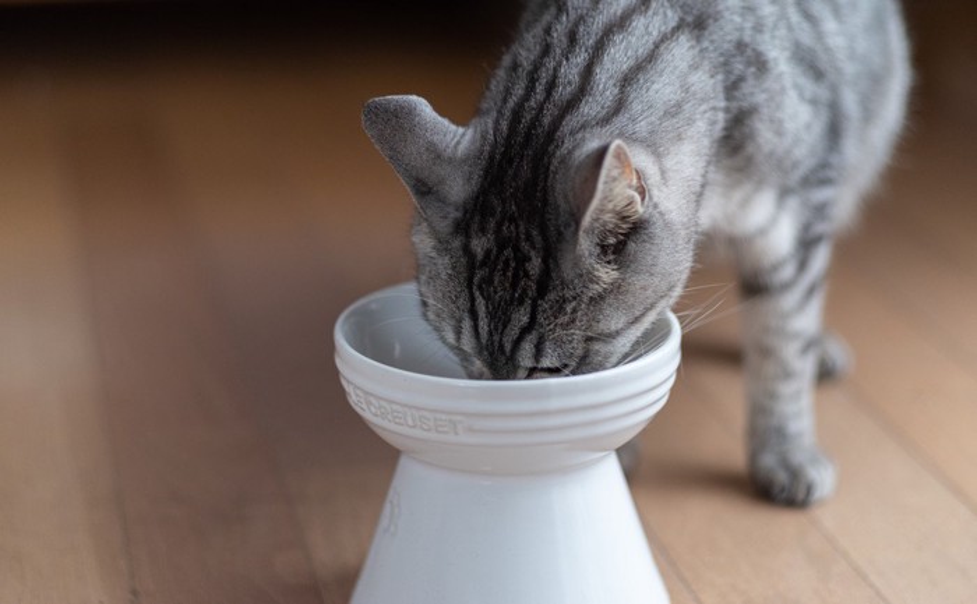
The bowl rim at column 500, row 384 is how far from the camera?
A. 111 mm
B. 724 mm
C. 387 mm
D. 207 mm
B
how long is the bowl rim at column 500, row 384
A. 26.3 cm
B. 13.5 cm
B
